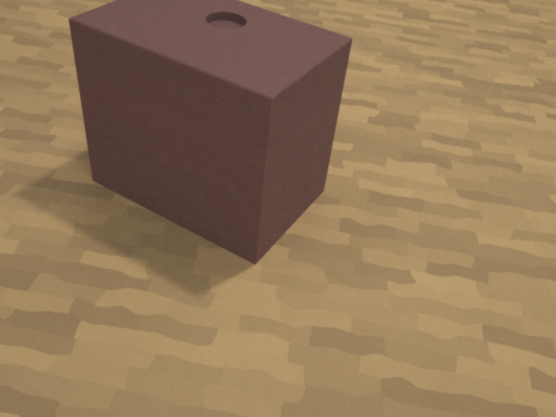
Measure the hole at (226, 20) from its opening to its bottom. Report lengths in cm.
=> 0.4
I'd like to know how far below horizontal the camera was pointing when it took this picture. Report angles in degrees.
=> 41
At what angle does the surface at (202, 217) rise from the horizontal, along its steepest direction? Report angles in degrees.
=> 90
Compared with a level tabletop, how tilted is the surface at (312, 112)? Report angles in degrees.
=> 90
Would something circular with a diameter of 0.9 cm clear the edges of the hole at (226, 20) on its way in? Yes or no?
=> yes
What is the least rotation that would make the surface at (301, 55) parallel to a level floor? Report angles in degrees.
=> 0
